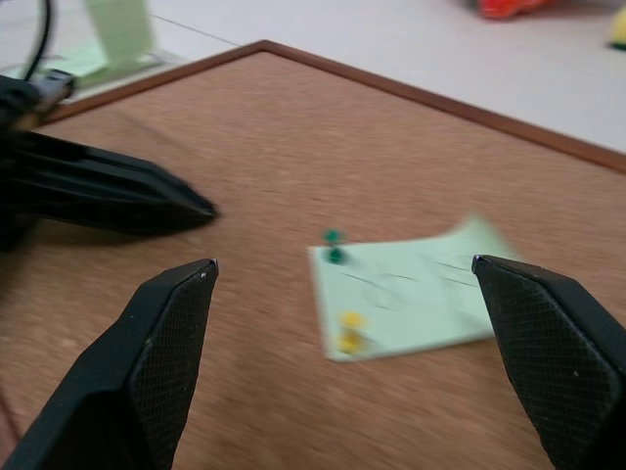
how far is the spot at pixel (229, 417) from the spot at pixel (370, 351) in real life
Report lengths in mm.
48 mm
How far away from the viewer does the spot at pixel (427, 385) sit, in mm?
117 mm
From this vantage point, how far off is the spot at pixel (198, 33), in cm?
41.5 cm
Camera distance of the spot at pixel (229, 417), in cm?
11.1 cm
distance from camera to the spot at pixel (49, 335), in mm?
133 mm
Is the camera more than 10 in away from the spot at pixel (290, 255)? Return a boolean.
False
